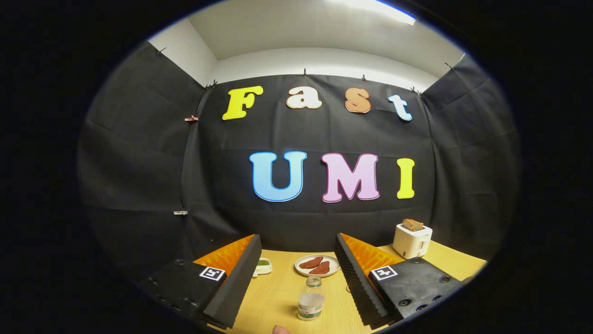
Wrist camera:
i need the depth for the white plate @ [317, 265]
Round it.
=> About 0.54 m
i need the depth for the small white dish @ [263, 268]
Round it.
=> About 0.52 m
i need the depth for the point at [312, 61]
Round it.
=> About 1.15 m
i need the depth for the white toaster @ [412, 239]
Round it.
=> About 0.45 m
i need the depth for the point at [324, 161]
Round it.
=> About 0.85 m
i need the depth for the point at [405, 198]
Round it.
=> About 0.81 m
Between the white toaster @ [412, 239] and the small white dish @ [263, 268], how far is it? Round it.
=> About 0.66 m
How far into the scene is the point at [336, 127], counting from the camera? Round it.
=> About 0.90 m
